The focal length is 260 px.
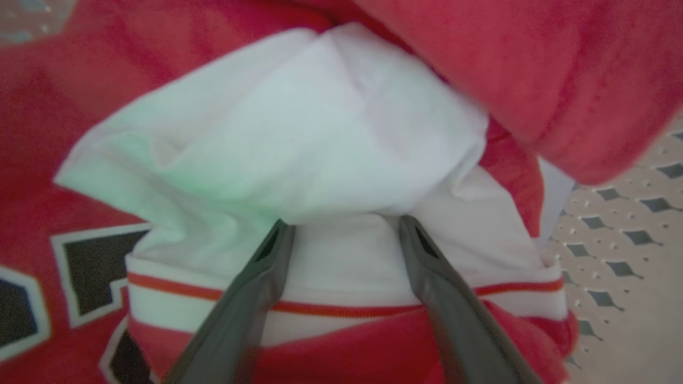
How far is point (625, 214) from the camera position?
8.9cm

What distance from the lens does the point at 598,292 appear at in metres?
0.091

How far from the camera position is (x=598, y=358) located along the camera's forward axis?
0.085 meters

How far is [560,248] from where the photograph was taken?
4.18 inches

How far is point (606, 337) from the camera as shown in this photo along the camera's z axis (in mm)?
85

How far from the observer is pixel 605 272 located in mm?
91

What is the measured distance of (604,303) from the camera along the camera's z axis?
8.9 cm

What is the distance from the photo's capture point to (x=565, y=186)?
10.9cm

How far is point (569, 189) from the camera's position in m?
0.108
